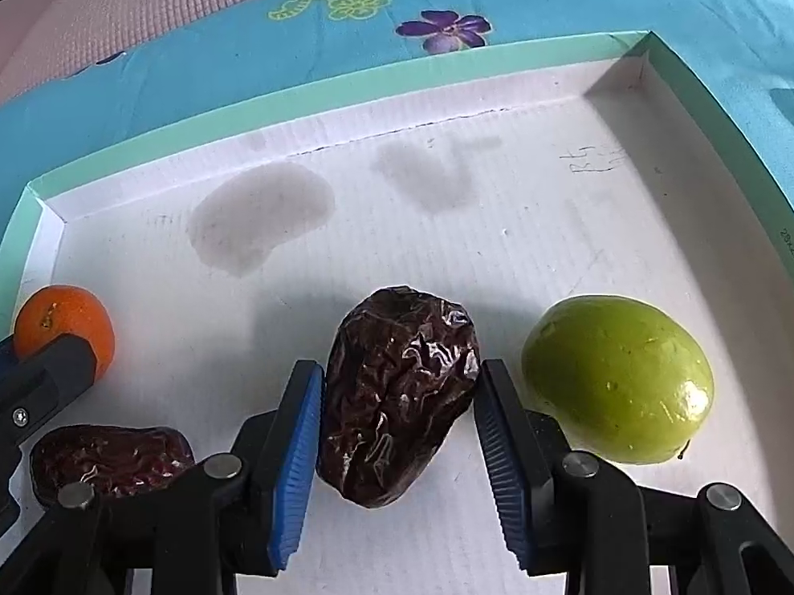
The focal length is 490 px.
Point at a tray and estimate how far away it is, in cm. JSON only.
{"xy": [225, 236], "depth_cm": 18.0}
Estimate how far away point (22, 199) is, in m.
0.175
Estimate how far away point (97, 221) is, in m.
0.198
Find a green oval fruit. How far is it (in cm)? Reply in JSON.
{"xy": [617, 370], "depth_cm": 9.8}
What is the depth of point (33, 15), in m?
0.521
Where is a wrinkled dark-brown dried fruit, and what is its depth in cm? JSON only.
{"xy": [403, 367], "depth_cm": 10.9}
